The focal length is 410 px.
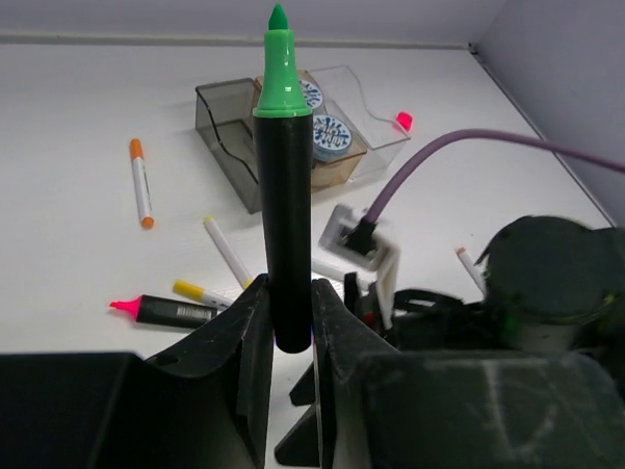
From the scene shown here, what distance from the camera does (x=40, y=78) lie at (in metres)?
0.506

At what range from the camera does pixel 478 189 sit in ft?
2.110

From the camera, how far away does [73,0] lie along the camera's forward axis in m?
0.552

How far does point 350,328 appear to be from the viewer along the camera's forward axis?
0.095 metres

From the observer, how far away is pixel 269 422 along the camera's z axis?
0.285 ft

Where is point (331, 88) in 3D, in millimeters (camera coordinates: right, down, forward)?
(30, -235, 659)

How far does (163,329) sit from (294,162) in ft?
1.091

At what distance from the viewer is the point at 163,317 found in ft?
1.249

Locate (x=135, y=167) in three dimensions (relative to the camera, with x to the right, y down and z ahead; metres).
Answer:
(-0.205, -0.077, 0.469)

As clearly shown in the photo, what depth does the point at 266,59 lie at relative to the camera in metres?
0.107

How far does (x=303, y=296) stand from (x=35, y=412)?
0.100m

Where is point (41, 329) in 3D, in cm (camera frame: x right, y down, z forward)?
(-24.2, 8.4, 35.6)

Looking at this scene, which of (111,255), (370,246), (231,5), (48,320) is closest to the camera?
(370,246)

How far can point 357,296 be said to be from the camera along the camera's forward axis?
0.987ft

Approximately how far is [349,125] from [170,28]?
320 millimetres

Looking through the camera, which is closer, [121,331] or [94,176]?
[121,331]

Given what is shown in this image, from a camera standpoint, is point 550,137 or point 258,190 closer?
point 258,190

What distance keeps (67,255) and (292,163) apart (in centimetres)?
37.8

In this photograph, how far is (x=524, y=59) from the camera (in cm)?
84.7

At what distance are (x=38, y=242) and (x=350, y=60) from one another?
57.4 cm

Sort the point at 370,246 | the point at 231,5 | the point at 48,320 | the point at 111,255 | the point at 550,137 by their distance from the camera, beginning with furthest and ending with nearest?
1. the point at 550,137
2. the point at 231,5
3. the point at 111,255
4. the point at 48,320
5. the point at 370,246

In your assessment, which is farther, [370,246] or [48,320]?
[48,320]

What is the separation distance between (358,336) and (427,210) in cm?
52.1
